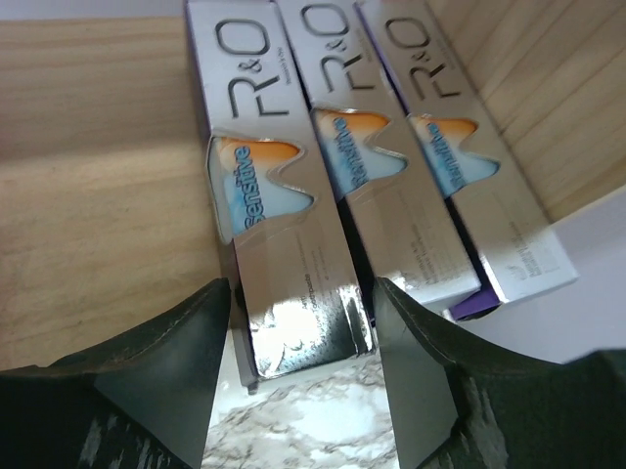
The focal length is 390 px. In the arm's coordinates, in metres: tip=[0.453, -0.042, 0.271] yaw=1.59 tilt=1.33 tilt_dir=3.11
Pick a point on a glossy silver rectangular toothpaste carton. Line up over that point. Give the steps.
Glossy silver rectangular toothpaste carton: pixel (300, 319)
Going straight down, the gripper lands at: (300, 287)
Error right in the image: about 0.001 m
Error up in the image: about -0.013 m
Image right, in the arm's axes = (cos(yaw), sin(yaw)) = (cos(1.59), sin(1.59)) = (-0.019, 1.000)
Image up, in the arm's axes = (-sin(yaw), cos(yaw)) = (-1.000, -0.019)
Move = error right * image right + error up * image up = 0.001 * (-0.019, 1.000) + (-0.013) * (-1.000, -0.019) = (0.013, 0.001) m
Target = tip + move = (0.453, -0.042) + (0.013, 0.001) = (0.466, -0.041) m
Distance to move = sqrt(0.013^2 + 0.001^2) = 0.013 m
Lined up before the move (within 0.02 m)? 0.013 < 0.02, so yes
